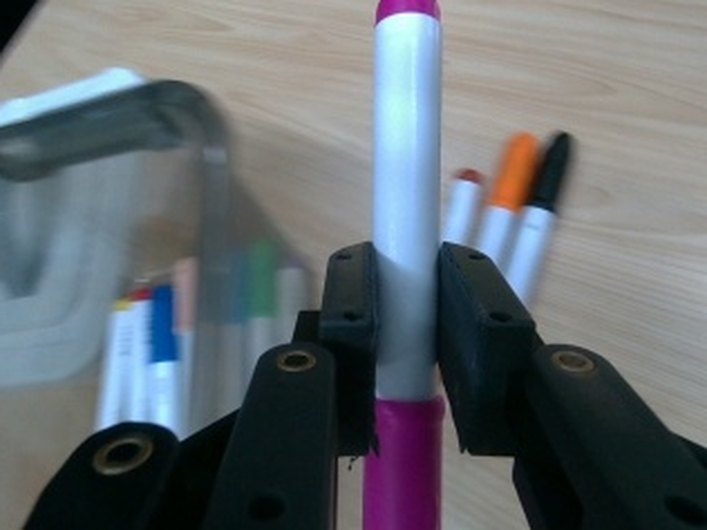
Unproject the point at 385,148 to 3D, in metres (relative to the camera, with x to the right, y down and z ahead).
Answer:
(0.007, -0.023, 0.098)

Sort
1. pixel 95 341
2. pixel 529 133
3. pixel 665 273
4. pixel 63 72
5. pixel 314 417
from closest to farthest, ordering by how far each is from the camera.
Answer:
pixel 314 417 → pixel 665 273 → pixel 529 133 → pixel 95 341 → pixel 63 72

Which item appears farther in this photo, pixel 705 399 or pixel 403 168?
pixel 705 399

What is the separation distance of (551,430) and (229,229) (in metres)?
0.121

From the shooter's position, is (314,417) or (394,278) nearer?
(314,417)

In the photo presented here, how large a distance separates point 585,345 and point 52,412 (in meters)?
0.315

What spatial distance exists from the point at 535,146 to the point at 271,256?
156 mm

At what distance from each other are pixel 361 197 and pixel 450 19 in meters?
0.135

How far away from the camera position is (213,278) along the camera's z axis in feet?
0.496

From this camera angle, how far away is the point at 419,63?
0.098 m

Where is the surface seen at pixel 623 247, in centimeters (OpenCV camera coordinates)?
(13.3, -0.9, 23.7)

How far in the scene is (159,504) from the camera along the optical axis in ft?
0.174

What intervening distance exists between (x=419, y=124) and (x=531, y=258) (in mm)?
158

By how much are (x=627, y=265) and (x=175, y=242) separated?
265 mm

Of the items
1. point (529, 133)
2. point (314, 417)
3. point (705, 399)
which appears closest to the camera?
point (314, 417)

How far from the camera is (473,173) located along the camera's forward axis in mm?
261

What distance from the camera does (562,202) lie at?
25.3 cm

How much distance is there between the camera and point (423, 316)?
9.7 cm

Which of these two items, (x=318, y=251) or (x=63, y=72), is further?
(x=63, y=72)

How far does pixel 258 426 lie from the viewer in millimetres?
59

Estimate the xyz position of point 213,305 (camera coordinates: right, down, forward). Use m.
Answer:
(-0.043, 0.012, 0.149)

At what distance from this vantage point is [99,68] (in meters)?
0.408

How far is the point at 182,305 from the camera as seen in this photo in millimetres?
280
